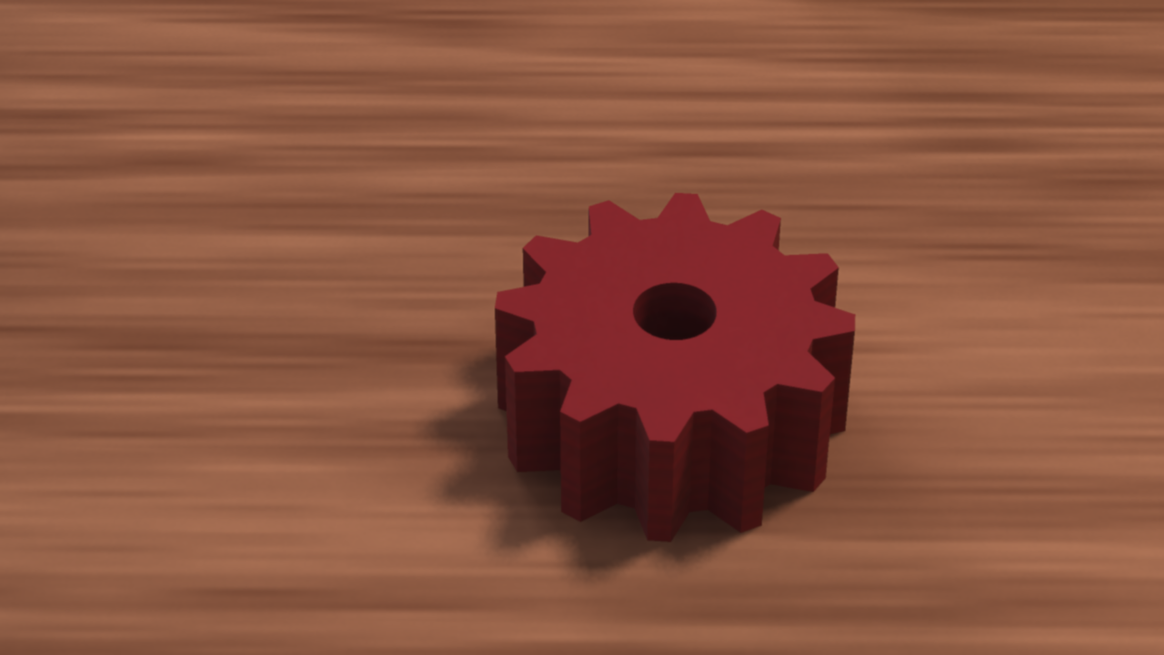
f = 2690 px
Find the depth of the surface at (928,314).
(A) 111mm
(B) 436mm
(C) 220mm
B
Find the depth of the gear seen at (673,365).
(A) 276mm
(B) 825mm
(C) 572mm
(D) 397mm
D
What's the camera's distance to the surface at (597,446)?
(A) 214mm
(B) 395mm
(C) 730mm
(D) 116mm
B
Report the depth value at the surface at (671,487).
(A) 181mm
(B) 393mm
B
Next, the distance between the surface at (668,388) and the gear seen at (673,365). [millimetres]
5mm
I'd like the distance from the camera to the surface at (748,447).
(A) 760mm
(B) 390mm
B
